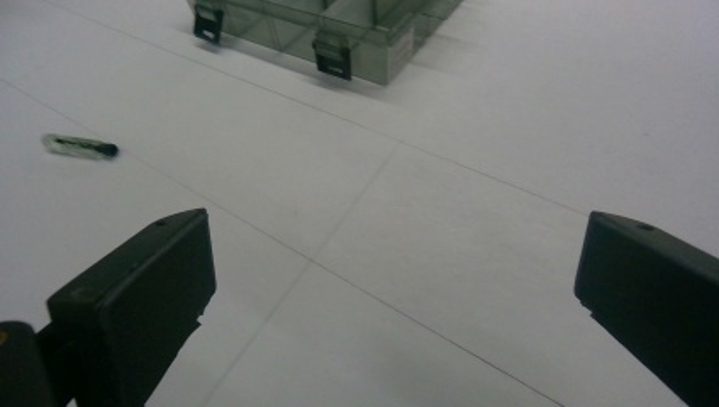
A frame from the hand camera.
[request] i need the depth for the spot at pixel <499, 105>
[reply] 23.8 centimetres
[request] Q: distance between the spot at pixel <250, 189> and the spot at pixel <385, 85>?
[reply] 11.5 centimetres
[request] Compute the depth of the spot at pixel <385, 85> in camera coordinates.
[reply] 25.3 centimetres
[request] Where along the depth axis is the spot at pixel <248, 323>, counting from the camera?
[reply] 17.2 centimetres
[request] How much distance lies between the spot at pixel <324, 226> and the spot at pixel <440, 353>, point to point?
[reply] 8.5 centimetres
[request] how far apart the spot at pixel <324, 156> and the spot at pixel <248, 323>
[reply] 10.5 centimetres
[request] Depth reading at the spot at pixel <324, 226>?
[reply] 19.8 centimetres
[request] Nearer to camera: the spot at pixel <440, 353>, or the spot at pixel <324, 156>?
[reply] the spot at pixel <440, 353>
